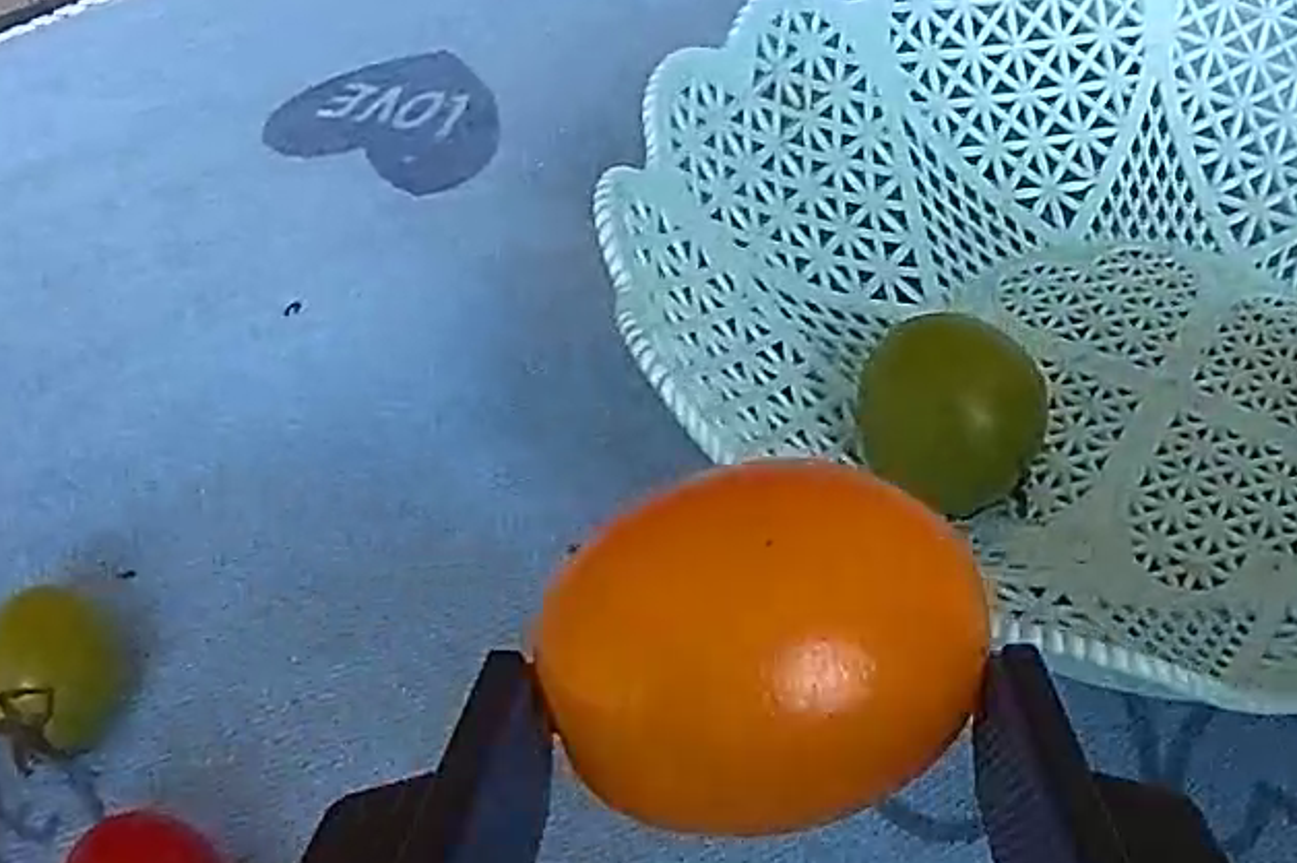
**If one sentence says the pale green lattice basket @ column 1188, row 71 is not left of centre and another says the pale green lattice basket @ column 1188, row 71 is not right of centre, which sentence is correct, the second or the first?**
the first

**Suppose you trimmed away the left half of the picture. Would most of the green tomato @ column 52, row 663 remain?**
no

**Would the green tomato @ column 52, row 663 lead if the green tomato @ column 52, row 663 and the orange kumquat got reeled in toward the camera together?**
no

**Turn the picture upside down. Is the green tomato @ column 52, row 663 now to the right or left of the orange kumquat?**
right

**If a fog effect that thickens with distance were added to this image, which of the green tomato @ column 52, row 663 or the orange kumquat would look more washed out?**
the green tomato

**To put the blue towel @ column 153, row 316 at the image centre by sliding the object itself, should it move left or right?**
right

